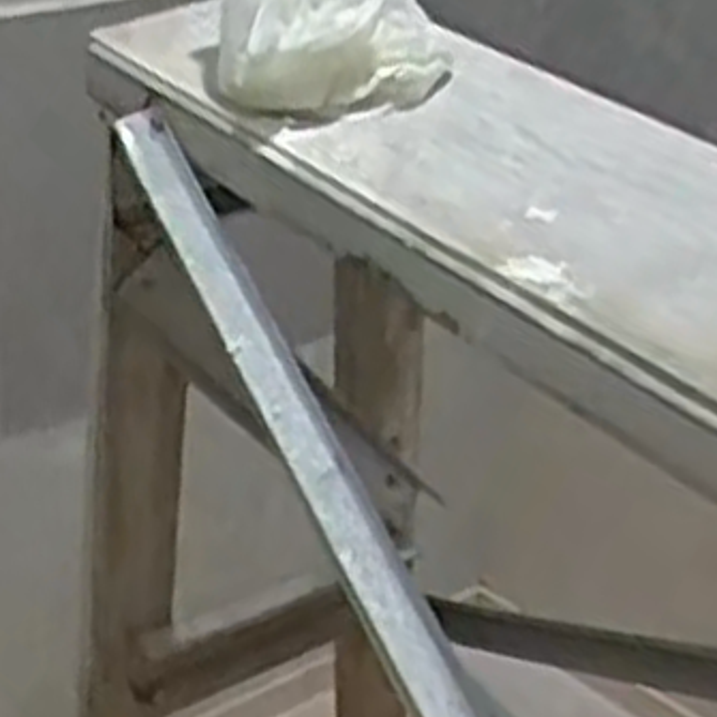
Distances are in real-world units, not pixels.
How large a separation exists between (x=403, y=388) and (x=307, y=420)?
40.0 cm

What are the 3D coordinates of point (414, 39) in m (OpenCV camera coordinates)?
(0.033, -0.199, 0.948)

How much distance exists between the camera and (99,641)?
1.27m

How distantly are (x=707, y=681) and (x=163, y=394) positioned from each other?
0.47m

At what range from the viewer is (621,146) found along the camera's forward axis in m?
0.89

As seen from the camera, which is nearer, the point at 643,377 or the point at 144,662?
the point at 643,377

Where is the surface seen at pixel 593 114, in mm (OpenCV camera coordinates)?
(142, -148, 934)

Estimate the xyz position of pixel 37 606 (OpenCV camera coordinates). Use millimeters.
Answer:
(-370, 286, 1664)

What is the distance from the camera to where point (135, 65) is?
3.305 ft

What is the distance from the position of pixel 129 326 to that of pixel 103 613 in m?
0.29

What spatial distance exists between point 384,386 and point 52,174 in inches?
19.60

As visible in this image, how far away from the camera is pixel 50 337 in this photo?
5.465ft

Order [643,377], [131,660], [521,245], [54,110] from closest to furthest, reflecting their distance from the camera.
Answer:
[643,377], [521,245], [131,660], [54,110]

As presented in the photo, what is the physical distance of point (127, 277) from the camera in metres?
1.10

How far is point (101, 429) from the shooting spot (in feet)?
3.87

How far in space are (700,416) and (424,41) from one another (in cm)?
38.0

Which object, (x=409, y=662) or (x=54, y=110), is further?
(x=54, y=110)

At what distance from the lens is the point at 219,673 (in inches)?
53.30

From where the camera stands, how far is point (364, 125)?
0.93 metres

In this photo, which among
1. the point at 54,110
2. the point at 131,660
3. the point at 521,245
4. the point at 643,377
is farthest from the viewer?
the point at 54,110

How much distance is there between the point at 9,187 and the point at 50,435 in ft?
0.89

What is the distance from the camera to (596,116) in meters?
0.93
